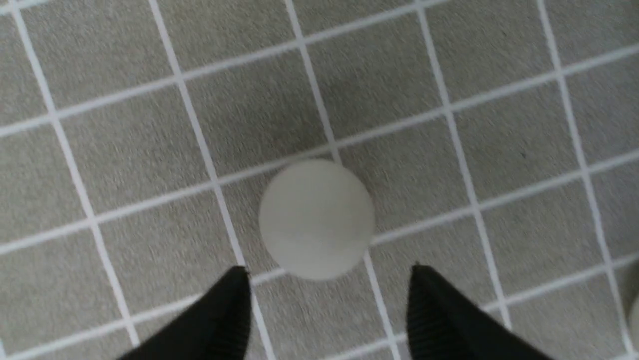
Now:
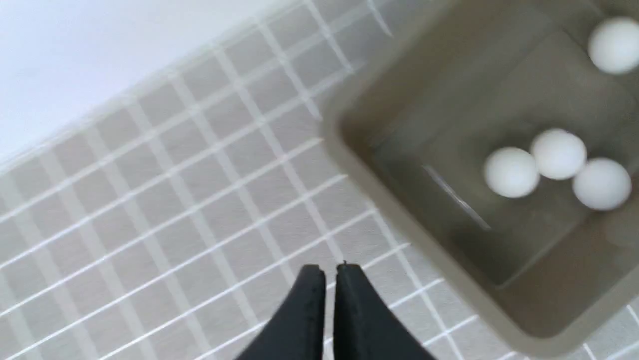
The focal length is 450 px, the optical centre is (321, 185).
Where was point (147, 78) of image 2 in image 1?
out of view
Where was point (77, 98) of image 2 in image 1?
out of view
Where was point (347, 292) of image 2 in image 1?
on the gripper
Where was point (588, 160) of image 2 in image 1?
out of view
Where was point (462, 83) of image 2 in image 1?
out of view
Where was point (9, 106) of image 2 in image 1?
out of view
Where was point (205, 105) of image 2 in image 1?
out of view
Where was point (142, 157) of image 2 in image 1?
out of view
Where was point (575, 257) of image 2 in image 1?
out of view
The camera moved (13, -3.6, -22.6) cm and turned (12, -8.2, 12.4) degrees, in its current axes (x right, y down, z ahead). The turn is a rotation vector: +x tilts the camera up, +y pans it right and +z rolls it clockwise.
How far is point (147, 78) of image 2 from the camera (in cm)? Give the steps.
In image 1: out of view, so can't triangulate
Depth by eye ≈ 40.9 cm
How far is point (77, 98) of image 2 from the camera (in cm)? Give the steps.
In image 1: out of view, so can't triangulate
Depth by eye ≈ 37.7 cm
